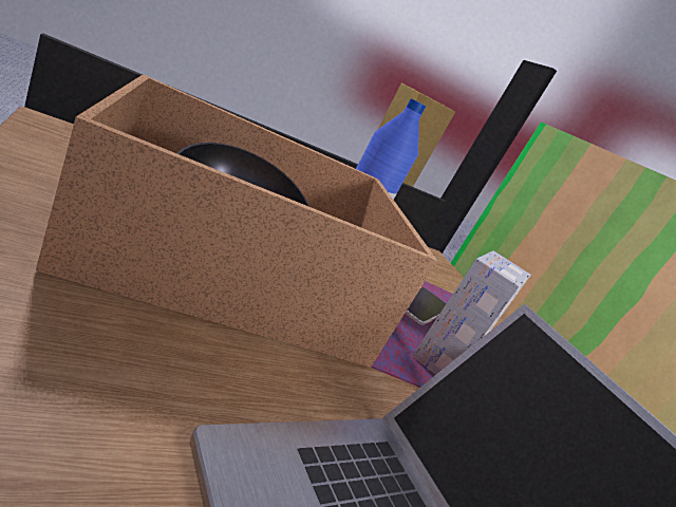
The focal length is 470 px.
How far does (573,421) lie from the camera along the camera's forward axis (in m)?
0.430

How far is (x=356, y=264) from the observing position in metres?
0.541

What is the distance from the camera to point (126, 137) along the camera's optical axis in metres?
0.438

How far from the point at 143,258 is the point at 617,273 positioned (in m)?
0.848

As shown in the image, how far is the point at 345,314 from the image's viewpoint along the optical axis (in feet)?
1.874

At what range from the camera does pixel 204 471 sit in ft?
1.198

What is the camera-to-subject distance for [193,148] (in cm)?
61.8

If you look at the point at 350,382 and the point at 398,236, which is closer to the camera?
the point at 350,382

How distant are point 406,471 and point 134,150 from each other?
407 millimetres

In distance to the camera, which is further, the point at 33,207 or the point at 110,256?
the point at 33,207

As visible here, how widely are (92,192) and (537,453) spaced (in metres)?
0.485

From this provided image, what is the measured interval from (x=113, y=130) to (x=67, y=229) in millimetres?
114

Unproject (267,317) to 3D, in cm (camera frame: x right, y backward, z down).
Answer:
(-8.3, -55.5, 7.5)

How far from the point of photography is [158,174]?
459mm

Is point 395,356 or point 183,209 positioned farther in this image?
point 395,356

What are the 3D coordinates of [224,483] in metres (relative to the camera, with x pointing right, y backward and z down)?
(-0.088, -0.363, 0.177)

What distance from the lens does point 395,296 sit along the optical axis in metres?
0.571
